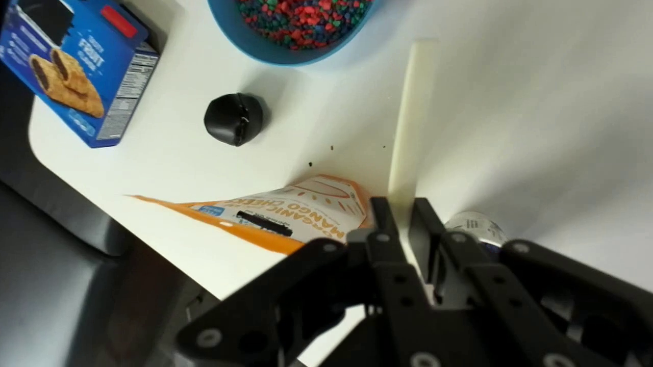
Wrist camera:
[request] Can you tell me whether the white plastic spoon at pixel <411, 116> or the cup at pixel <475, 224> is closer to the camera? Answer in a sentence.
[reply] That would be the white plastic spoon.
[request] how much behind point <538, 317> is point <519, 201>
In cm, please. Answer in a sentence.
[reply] My estimate is 26.6 cm.
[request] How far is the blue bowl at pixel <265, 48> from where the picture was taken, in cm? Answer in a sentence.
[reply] It's about 35.6 cm away.
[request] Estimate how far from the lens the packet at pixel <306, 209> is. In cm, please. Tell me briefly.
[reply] Around 29.0 cm.
